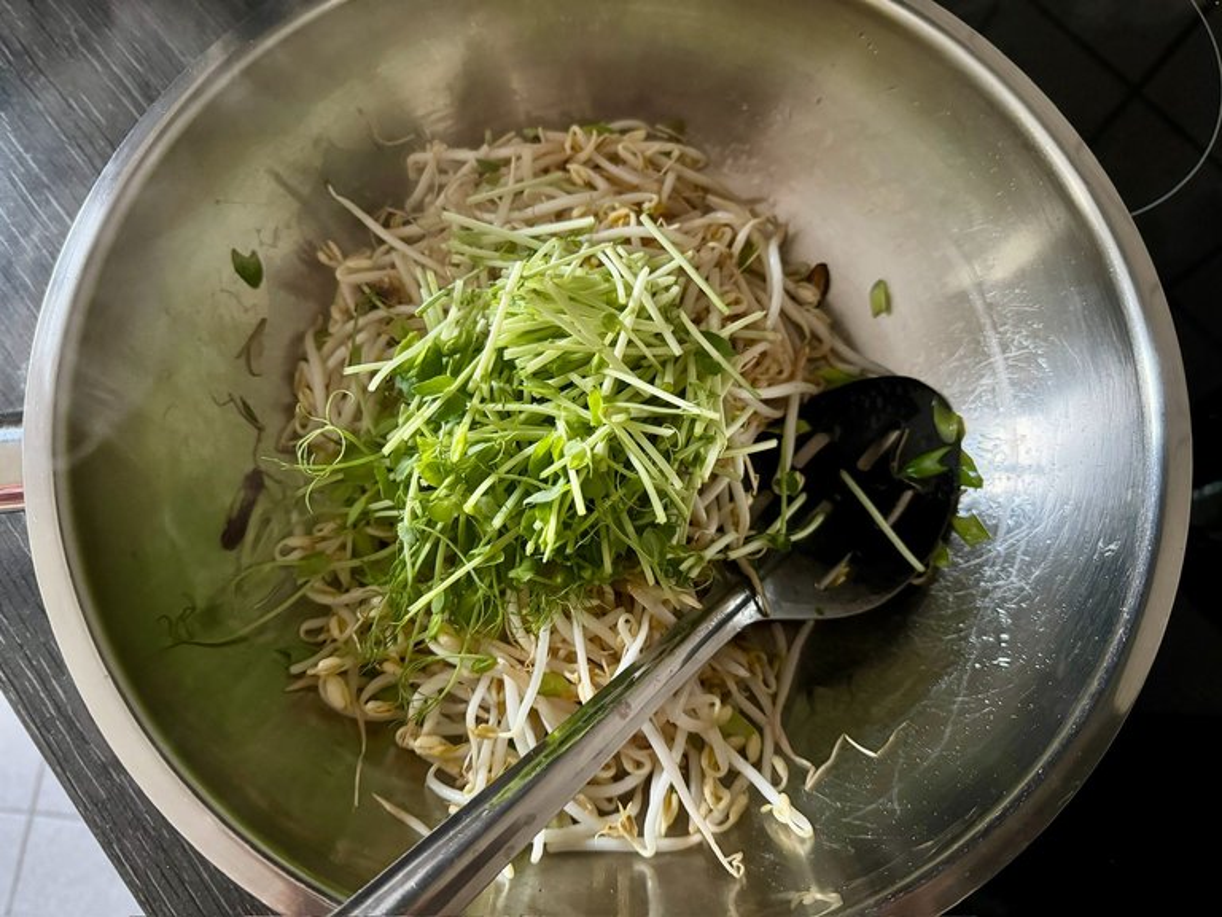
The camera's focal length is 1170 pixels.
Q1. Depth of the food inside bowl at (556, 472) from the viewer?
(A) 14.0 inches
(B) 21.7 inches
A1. A

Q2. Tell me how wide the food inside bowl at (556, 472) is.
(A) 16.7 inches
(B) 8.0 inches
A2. B

